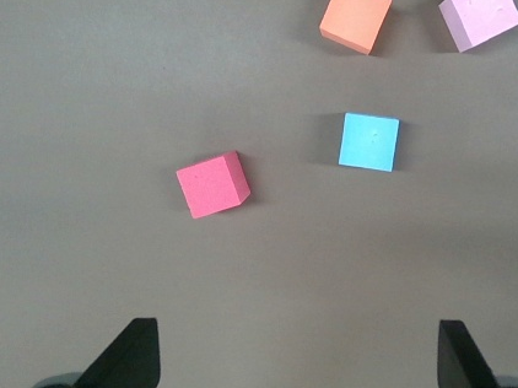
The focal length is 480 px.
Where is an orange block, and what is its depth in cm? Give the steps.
Location: (355, 15)
Endpoints: (328, 4), (381, 27)
Size in the image = sqrt((381 - 328)^2 + (27 - 4)^2) = 58 px
Physical size ≈ 6.3 cm
Distance = focal length * physical size / size in the image = 480 * 6.3 / 58 = 52.1 cm
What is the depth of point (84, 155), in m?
0.61
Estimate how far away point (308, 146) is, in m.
0.60
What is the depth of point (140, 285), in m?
0.64
